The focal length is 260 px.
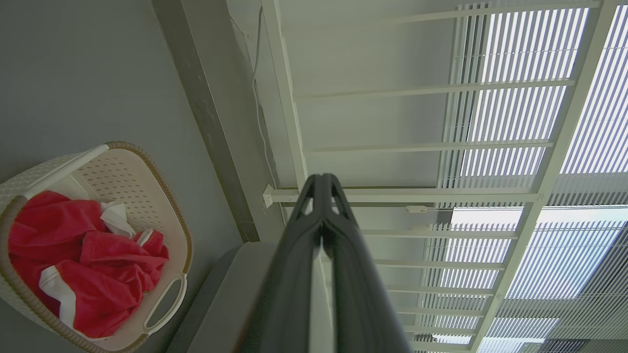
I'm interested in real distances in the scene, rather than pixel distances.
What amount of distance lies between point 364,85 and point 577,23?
58.4 centimetres

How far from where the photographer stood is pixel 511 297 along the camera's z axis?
124.5 cm

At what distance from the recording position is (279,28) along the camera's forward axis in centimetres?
66.8

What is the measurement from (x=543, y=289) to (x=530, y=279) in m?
0.10

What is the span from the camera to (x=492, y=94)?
0.72 m

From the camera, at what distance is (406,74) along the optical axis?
2.835ft

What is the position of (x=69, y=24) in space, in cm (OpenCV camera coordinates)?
(-40.8, -25.4, 38.6)

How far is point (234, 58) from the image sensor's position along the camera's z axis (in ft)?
2.60

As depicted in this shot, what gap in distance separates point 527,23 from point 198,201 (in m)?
1.01

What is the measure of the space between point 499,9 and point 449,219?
726 mm

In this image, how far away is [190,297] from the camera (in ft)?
2.13

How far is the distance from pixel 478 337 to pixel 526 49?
1.35 m

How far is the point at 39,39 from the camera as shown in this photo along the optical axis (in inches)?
13.56

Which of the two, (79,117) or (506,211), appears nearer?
(79,117)

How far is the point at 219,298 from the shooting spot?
60.5 centimetres

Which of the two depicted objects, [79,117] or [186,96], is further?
[186,96]

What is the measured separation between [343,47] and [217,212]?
69.3 centimetres

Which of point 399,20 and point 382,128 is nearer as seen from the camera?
point 399,20

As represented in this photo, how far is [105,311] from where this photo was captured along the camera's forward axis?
358 mm

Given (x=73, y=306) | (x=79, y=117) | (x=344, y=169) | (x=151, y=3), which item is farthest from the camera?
(x=344, y=169)

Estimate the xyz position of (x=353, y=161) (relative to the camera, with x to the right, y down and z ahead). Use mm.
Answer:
(163, -63, 1046)

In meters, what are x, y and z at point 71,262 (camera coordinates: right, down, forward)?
(-0.333, 0.119, 0.334)

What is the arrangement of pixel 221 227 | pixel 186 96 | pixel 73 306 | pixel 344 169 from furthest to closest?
pixel 344 169 → pixel 221 227 → pixel 186 96 → pixel 73 306
